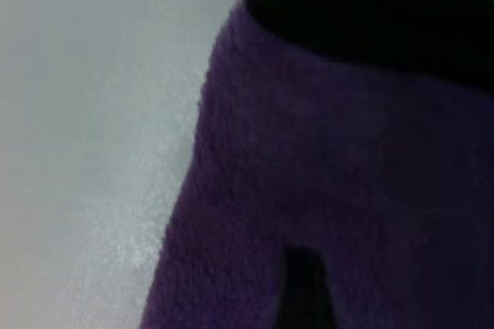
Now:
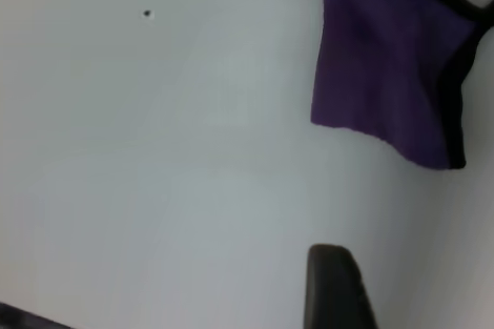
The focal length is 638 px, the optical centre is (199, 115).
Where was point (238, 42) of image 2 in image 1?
[74, 139]
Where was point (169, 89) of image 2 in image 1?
out of view
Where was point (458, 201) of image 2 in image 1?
out of view
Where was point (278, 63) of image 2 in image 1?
[168, 200]
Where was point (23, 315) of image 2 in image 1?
out of view
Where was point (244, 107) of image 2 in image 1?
[79, 293]
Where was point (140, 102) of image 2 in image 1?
out of view
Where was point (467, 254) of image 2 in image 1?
out of view
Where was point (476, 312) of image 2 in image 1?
out of view
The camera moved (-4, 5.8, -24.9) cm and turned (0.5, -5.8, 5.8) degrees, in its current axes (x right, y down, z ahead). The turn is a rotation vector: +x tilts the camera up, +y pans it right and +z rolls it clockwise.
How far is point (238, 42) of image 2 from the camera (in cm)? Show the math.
Same point in image 1: (74, 139)
Lens distortion: small
With the camera's turn undone = (74, 139) rotated by (-0.5, 5.8, -5.8) degrees = (143, 153)
Shift in y = 153 - 42 = 111 px
Pixels from centre = 153 - 115 = 38 px
Depth = (focal length * move down - pixels from centre * move ahead) / shift = (638 * 5.8 - 38 * (-24.9)) / 111 = (3700.4 - (-946.2)) / 111 = 4646.6 / 111 = 41.9 cm
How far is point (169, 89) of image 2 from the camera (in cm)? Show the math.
Same point in image 1: out of view, so can't triangulate
Depth by eye ~ 43.1 cm
